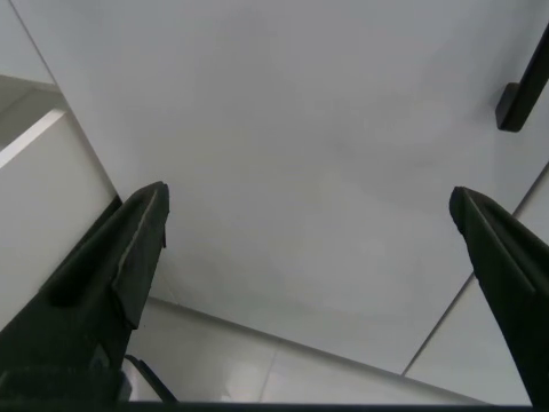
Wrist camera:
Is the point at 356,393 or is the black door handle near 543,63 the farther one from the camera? the point at 356,393
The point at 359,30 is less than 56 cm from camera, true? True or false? true
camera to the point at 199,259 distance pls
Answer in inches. about 21.2 in
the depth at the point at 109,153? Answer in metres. about 0.422 m
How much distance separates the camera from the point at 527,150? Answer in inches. about 9.7 in
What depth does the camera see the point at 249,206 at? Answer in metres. about 0.406 m
